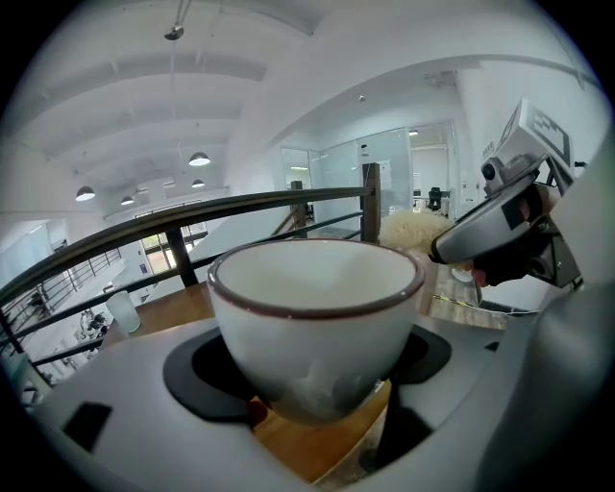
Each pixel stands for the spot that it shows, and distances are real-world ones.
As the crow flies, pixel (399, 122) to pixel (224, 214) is 3.8 m.
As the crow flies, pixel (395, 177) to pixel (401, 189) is 0.3 m.
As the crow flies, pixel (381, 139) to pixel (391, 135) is 0.3 m.
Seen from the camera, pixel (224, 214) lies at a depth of 0.5 m.
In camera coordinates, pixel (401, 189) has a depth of 2.9 m.
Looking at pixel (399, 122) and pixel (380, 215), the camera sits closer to pixel (380, 215).
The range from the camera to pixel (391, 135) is 2.6 m.
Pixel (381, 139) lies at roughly 2.8 m from the camera.
